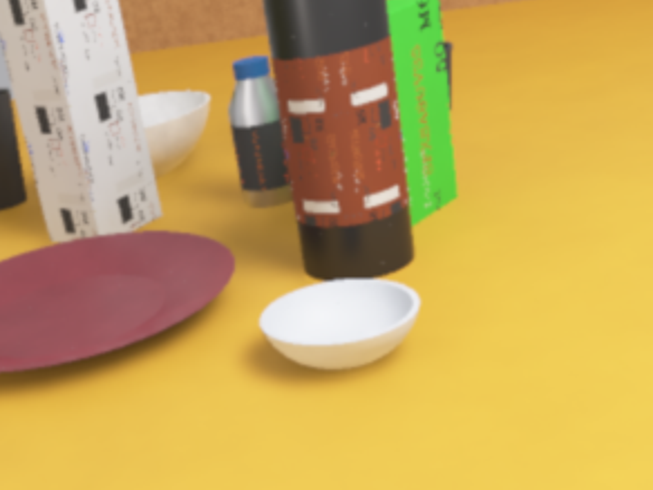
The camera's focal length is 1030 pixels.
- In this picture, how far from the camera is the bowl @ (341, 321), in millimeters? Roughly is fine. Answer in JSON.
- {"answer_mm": 631}
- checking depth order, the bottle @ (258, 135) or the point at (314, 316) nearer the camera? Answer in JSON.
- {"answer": "point at (314, 316)"}
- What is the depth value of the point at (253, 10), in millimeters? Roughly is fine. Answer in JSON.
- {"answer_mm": 1802}
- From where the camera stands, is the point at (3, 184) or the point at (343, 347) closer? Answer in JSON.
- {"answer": "point at (343, 347)"}
